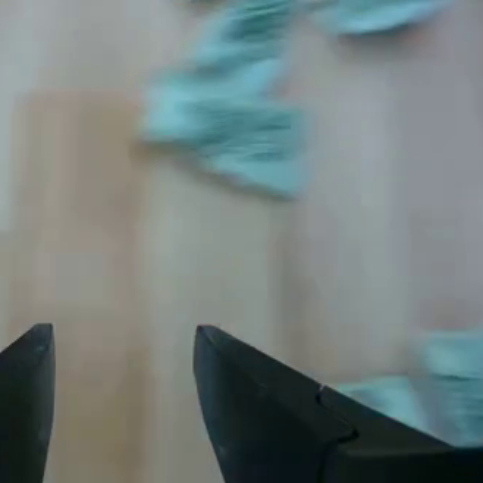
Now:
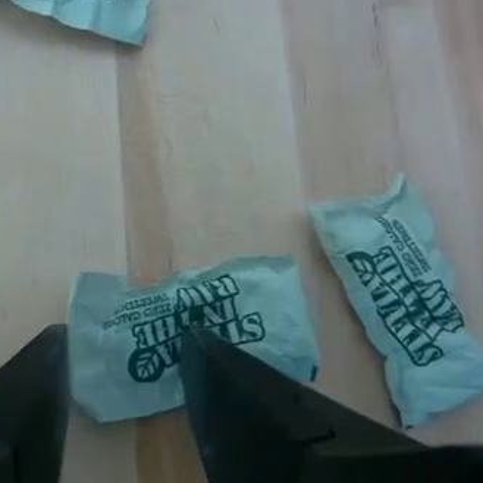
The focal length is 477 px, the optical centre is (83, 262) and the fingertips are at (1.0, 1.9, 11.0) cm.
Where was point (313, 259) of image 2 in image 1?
[415, 377]
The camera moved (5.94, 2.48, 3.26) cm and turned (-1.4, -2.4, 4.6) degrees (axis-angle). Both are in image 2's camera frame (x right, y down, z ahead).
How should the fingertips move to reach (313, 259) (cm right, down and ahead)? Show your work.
Same point in image 1: (415, 377)
Lens distortion: small
Without the rotation = (415, 377) rotated by (1.4, 2.4, -4.6) degrees = (452, 340)
Disparity in x = 452 − 313 = 139 px
Pixels from centre = 452 − 83 = 369 px
Depth = (focal length × move right − pixels from centre × move ahead) / disparity = (477 × 5.94 − 369 × 3.26) / 139 = (2833.38 − 1202.94) / 139 = 1630.44 / 139 = 11.7 cm
Right of the camera = (x − centre x) × depth / focal length = (313 − 83) × 11.7 / 477 = 5.6 cm
Down from the camera = (y − centre y) × depth / focal length = (259 − 262) × 11.7 / 477 = -0.1 cm
From the fingertips = (right, down, depth) − fingertips = (5.6, -0.1, 11.7) − (1.0, 1.9, 11.0) = (4.6, -2.0, 0.7) cm
Is that point where the fingertips would close? maybe
